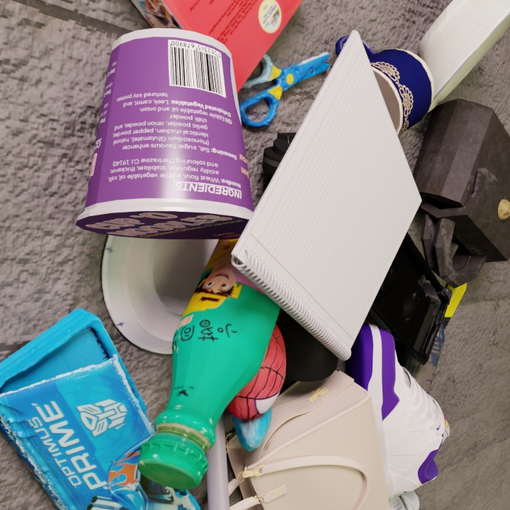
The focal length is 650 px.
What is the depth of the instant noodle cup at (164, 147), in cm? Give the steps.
Opposite edges: (164, 28), (164, 239)
Physical span across the line of sight ~ 14.6 cm
Span in the image = 239 - 28 = 211 px
Depth = focal length * physical span / span in the image = 650 * 14.6 / 211 = 45.0 cm
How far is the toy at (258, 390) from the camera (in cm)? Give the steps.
Opposite edges: (278, 326), (239, 442)
Physical span across the line of sight ~ 10.7 cm
Span in the image = sqrt((278 - 239)**2 + (442 - 326)**2) = 122 px
Depth = focal length * physical span / span in the image = 650 * 10.7 / 122 = 57.0 cm
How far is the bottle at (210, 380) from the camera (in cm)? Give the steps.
Opposite edges: (234, 239), (154, 481)
Physical span across the line of sight ~ 18.8 cm
Span in the image = sqrt((234 - 154)**2 + (481 - 239)**2) = 255 px
Depth = focal length * physical span / span in the image = 650 * 18.8 / 255 = 47.9 cm
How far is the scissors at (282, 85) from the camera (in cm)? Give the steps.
Opposite edges: (247, 126), (325, 52)
Physical span across the line of sight ~ 9.8 cm
Span in the image = sqrt((325 - 247)**2 + (126 - 52)**2) = 108 px
Depth = focal length * physical span / span in the image = 650 * 9.8 / 108 = 59.0 cm
